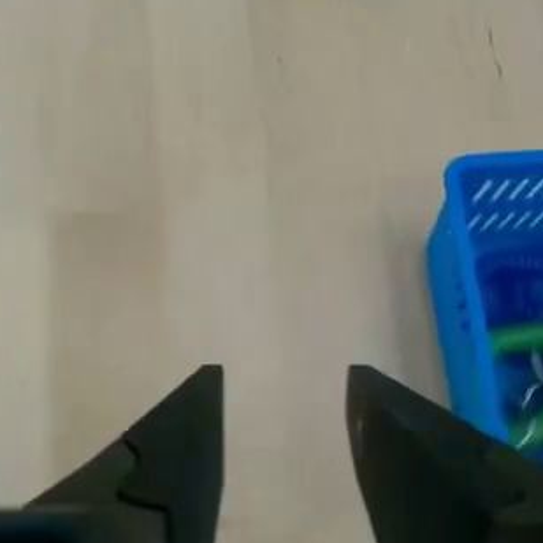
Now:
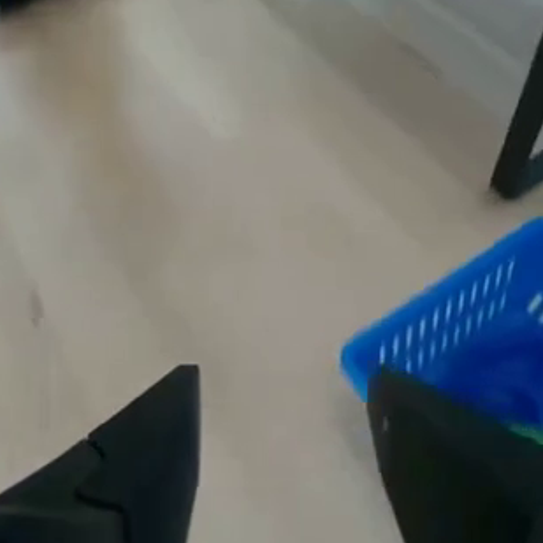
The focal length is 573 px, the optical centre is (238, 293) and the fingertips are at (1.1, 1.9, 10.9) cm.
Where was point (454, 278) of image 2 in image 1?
out of view
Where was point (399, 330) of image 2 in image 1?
[513, 177]
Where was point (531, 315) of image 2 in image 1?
out of view
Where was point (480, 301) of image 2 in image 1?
out of view
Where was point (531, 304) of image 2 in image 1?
out of view
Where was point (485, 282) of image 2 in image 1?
out of view
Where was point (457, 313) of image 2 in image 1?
out of view
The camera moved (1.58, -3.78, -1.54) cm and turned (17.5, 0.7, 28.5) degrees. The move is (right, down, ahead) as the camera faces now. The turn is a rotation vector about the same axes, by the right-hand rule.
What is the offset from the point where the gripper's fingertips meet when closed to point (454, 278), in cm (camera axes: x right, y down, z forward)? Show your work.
In image 1: out of view, so can't triangulate
Depth ≈ 22.9 cm
Right of the camera = (x - centre x) · depth / focal length = (454 - 238) · 22.9 / 573 = 8.6 cm
Down from the camera = (y - centre y) · depth / focal length = (278 - 293) · 22.9 / 573 = -0.6 cm
Offset = (right, down, depth) - fingertips = (8.6, -0.6, 22.9) - (1.1, 1.9, 10.9) = (7.5, -2.5, 12.0) cm
Between the fingers? no
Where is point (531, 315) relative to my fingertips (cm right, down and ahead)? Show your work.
In image 1: out of view, so can't triangulate
Depth ≈ 26.1 cm
Right of the camera ≈ 13.5 cm
Down from the camera ≈ 1.0 cm
Offset = (right, down, depth) - fingertips = (13.5, 1.0, 26.1) - (1.1, 1.9, 10.9) = (12.4, -0.9, 15.2) cm
Between the fingers? no
